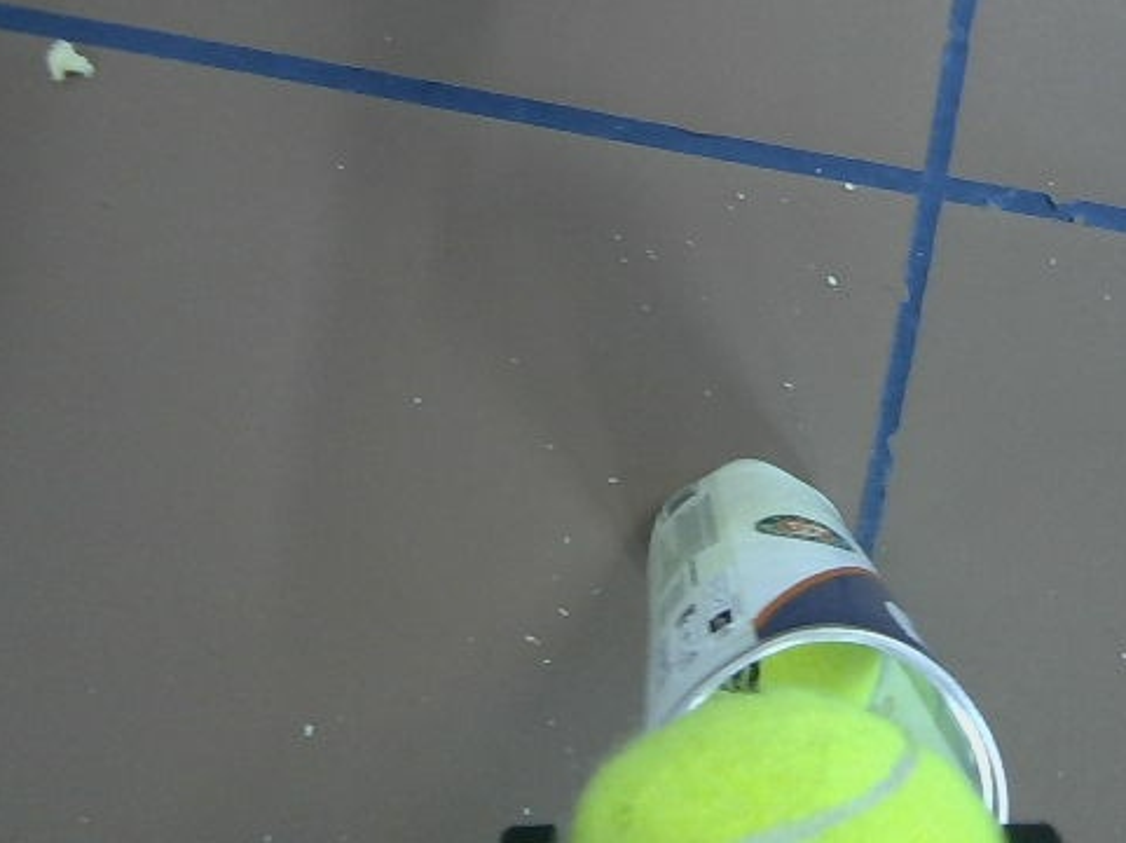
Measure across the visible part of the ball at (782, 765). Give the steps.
Real size: about 5.2 cm
Edges: (605, 765), (951, 765)
Size in the image = 951 - 605 = 346 px
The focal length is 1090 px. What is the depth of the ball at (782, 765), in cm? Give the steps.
Depth = focal length * real size / size in the image = 1090 * 5.2 / 346 = 16.4 cm
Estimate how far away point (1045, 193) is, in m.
0.430
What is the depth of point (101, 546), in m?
0.417
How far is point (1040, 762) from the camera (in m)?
0.437
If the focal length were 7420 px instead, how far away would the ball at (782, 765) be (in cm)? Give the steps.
Depth = focal length * real size / size in the image = 7420 * 5.2 / 346 = 111.5 cm
